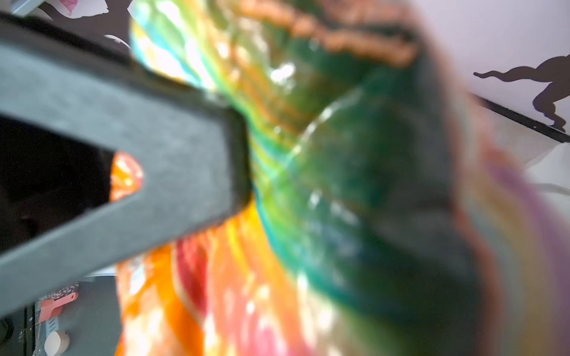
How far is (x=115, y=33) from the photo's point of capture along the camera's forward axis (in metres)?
0.412

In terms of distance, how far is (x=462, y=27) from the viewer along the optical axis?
0.439m

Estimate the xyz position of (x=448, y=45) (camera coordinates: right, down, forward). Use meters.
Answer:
(0.415, -0.278, 0.481)

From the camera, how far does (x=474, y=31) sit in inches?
16.85

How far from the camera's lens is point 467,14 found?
16.52 inches

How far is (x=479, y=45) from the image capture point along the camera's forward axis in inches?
17.16

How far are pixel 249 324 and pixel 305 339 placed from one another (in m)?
0.014

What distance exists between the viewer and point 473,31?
43.0cm

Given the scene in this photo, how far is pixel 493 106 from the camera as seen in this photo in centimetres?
46.7

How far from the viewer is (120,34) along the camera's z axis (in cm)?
41.8

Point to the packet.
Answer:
(308,184)

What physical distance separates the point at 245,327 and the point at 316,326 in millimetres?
17

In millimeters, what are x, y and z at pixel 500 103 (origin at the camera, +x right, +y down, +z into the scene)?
(524, -143, 466)
